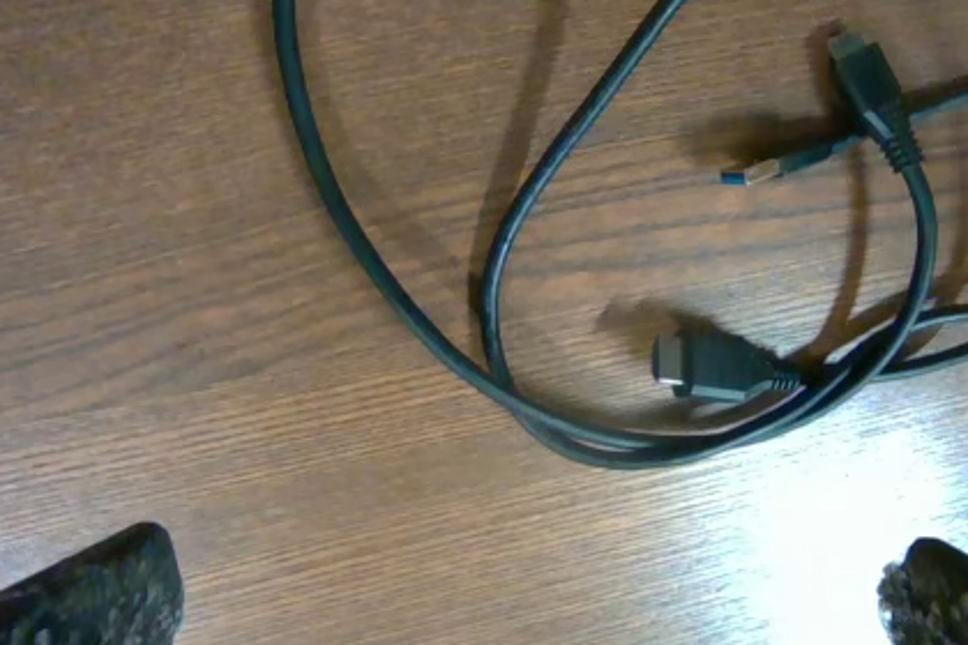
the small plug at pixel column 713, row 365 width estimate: 0.020 m
